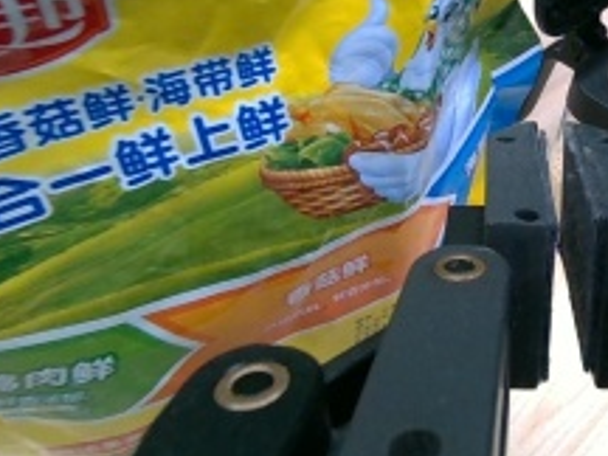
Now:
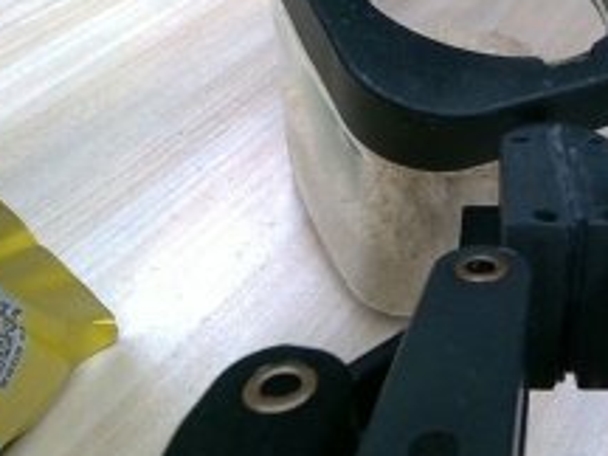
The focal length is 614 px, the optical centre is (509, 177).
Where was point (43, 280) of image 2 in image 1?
hidden
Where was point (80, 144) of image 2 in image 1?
hidden
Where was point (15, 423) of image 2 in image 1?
hidden
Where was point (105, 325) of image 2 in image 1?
hidden
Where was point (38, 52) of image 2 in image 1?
hidden
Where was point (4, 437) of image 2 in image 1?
hidden
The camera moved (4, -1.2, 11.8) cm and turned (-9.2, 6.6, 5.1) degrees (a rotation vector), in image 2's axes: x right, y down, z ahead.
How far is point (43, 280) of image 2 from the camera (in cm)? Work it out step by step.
In image 1: hidden, so can't triangulate
Depth: about 11.1 cm
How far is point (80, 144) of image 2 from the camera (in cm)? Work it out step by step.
In image 1: hidden, so can't triangulate
Depth: about 16.8 cm
